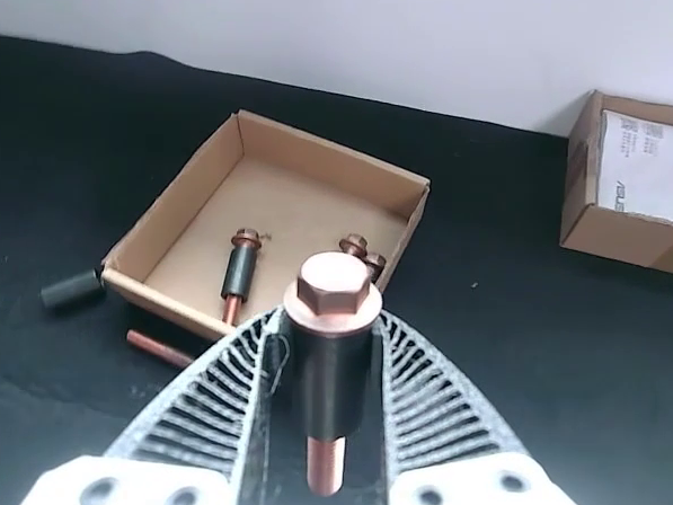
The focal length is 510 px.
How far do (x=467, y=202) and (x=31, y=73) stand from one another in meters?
0.415

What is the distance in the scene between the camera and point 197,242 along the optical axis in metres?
0.373

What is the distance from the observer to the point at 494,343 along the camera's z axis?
0.340 meters

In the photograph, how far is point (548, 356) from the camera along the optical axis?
1.096 ft

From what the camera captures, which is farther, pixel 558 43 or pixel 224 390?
pixel 558 43

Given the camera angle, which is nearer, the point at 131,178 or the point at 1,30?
the point at 131,178

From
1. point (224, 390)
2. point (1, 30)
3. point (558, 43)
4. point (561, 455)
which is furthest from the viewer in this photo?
point (1, 30)

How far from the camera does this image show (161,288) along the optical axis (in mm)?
355

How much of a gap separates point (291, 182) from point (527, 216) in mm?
185

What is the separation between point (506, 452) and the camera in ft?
0.276

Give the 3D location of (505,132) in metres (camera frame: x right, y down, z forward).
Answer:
(0.146, -0.104, 0.441)

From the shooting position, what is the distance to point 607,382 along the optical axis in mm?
325

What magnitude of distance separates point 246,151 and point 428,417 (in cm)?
34.8

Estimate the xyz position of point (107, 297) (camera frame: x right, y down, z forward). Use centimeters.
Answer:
(-15.7, 3.0, 35.5)

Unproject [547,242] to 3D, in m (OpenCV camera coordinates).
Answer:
(0.156, -0.007, 0.380)

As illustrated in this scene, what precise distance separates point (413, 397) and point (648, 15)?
1.172 ft

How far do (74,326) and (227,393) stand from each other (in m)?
0.291

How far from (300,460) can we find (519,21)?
33.0 cm

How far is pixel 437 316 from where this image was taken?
0.351 metres

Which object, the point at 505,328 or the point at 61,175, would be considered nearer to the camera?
the point at 505,328

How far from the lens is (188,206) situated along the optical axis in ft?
1.219

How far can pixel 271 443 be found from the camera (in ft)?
1.011

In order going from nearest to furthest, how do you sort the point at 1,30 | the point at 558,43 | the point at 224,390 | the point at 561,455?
1. the point at 224,390
2. the point at 561,455
3. the point at 558,43
4. the point at 1,30
